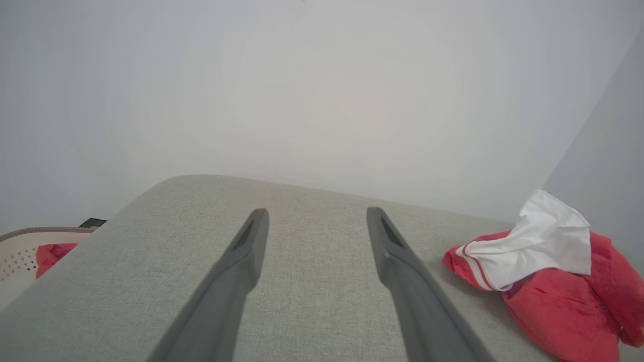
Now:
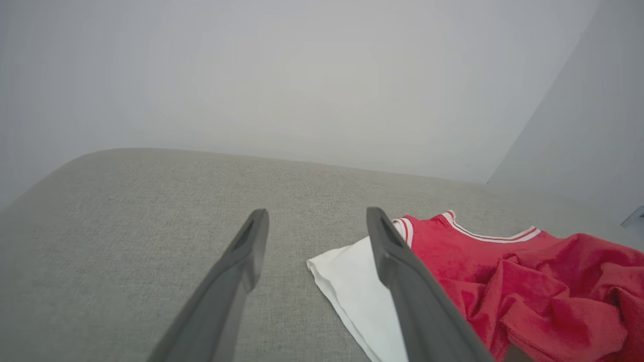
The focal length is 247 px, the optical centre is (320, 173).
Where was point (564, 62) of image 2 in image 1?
[590, 112]
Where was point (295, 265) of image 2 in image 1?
[346, 274]
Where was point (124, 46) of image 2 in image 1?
[209, 94]
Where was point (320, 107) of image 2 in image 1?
[360, 147]
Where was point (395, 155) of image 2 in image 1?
[427, 193]
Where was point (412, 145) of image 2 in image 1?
[443, 184]
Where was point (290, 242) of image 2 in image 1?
[341, 256]
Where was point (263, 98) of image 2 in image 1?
[312, 138]
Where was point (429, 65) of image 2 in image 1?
[459, 114]
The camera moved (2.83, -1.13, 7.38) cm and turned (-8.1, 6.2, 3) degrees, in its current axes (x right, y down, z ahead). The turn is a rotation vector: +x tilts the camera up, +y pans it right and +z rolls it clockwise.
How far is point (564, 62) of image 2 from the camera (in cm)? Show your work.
Same point in image 1: (590, 112)
Lens distortion: too large to triangulate
Estimated depth ≈ 56.6 cm
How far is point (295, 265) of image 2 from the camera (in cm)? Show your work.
Same point in image 1: (346, 274)
Lens distortion: small
Corrected for the turn = (346, 274) rotated by (8.1, -6.2, -3) degrees = (323, 234)
Parallax in y = 234 - 265 = -31 px
Pixels from centre = 234 - 173 = 61 px
Depth = (focal length · move down - pixels from centre · move ahead) / parallax = (247 · (-1.13) - 61 · 7.38) / (-31) = (-279.11 - 450.18) / (-31) = -729.29 / (-31) = 23.5 cm
